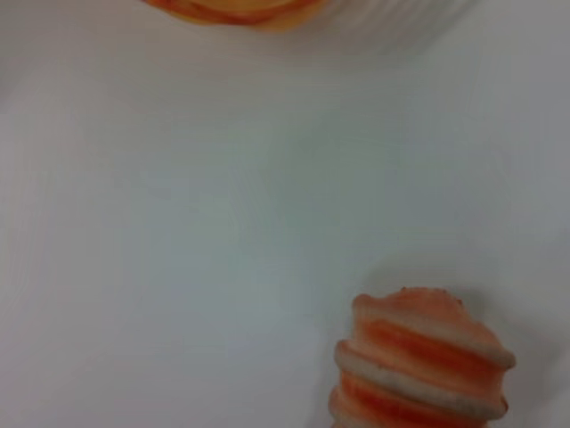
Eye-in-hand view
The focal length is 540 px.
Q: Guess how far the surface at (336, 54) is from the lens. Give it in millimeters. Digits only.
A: 210
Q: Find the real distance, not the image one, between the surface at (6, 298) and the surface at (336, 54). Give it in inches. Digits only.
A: 6.8
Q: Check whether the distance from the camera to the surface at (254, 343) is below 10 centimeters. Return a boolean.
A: false
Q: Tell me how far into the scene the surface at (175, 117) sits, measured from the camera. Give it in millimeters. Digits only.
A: 220
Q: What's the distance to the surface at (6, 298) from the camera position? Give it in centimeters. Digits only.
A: 23.4
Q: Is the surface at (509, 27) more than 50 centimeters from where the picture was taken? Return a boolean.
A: false
